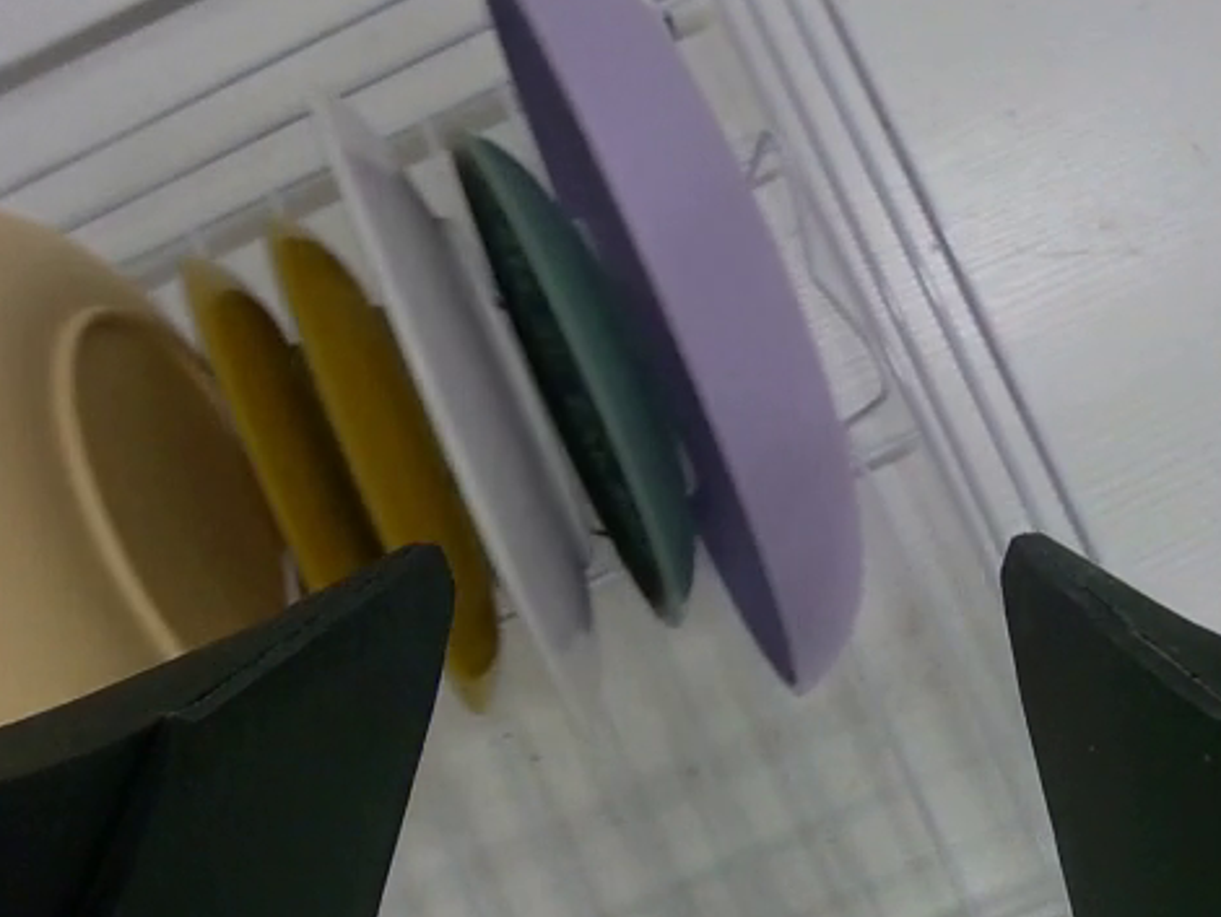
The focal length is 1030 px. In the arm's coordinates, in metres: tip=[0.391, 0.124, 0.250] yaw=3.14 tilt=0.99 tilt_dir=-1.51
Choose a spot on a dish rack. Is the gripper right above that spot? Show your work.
Dish rack: pixel (694, 855)
Going straight down, the gripper lands at: (757, 555)
Gap right in the image: about -0.042 m
Gap up in the image: about -0.106 m
Image right, in the arm's axes = (cos(yaw), sin(yaw)) = (cos(3.14), sin(3.14)) = (-1.000, 0.002)
Image up, in the arm's axes = (-sin(yaw), cos(yaw)) = (-0.002, -1.000)
Move = gap right * image right + gap up * image up = -0.042 * (-1.000, 0.002) + (-0.106) * (-0.002, -1.000) = (0.042, 0.106) m
Target = tip + move = (0.391, 0.124) + (0.042, 0.106) = (0.433, 0.230) m
Distance to move = sqrt(0.042^2 + 0.106^2) = 0.114 m
Lined up (within 0.02 m)? 0.114 >= 0.02, so no
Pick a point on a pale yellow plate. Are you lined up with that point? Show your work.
Pale yellow plate: pixel (354, 357)
Going straight down, the gripper lands at: (757, 555)
Gap right in the image: about -0.091 m
Gap up in the image: about 0.045 m
Image right, in the arm's axes = (cos(yaw), sin(yaw)) = (cos(3.14), sin(3.14)) = (-1.000, 0.002)
Image up, in the arm's axes = (-sin(yaw), cos(yaw)) = (-0.002, -1.000)
Move = gap right * image right + gap up * image up = -0.091 * (-1.000, 0.002) + 0.045 * (-0.002, -1.000) = (0.091, -0.045) m
Target = tip + move = (0.391, 0.124) + (0.091, -0.045) = (0.482, 0.079) m
Distance to move = sqrt(0.091^2 + (-0.045)^2) = 0.102 m
Lined up (within 0.02 m)? 0.102 >= 0.02, so no
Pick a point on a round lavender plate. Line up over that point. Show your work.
Round lavender plate: pixel (632, 146)
Going straight down, the gripper lands at: (757, 555)
Gap right in the image: about -0.017 m
Gap up in the image: about 0.069 m
Image right, in the arm's axes = (cos(yaw), sin(yaw)) = (cos(3.14), sin(3.14)) = (-1.000, 0.002)
Image up, in the arm's axes = (-sin(yaw), cos(yaw)) = (-0.002, -1.000)
Move = gap right * image right + gap up * image up = -0.017 * (-1.000, 0.002) + 0.069 * (-0.002, -1.000) = (0.017, -0.069) m
Target = tip + move = (0.391, 0.124) + (0.017, -0.069) = (0.408, 0.055) m
Distance to move = sqrt(0.017^2 + (-0.069)^2) = 0.071 m
Lined up before the move (within 0.02 m)? 0.071 >= 0.02, so no
